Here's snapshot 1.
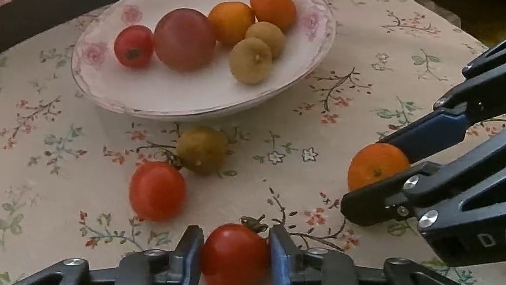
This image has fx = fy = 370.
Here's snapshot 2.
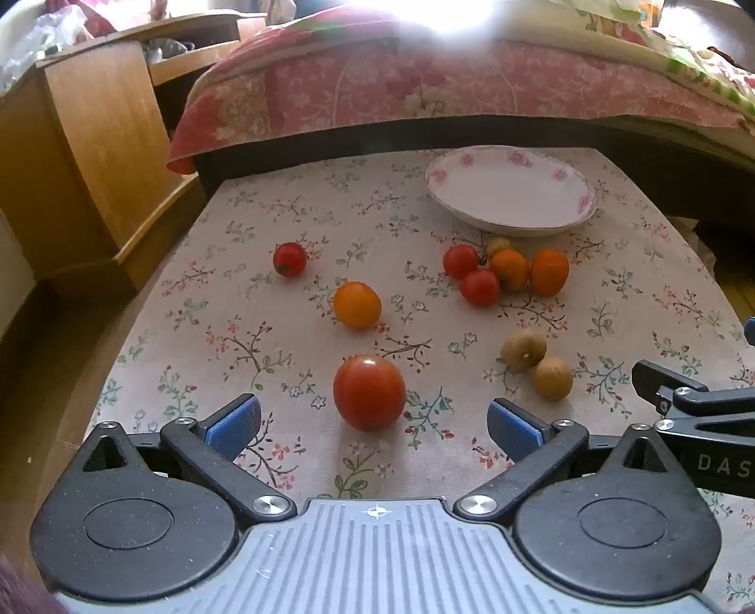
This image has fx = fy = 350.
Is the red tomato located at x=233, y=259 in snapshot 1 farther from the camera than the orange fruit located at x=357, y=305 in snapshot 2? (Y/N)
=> N
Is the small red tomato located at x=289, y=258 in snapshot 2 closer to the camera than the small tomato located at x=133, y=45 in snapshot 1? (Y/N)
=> N
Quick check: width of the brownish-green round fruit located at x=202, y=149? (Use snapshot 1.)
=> Roughly 27 mm
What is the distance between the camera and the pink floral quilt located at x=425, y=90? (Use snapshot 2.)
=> Roughly 387 mm
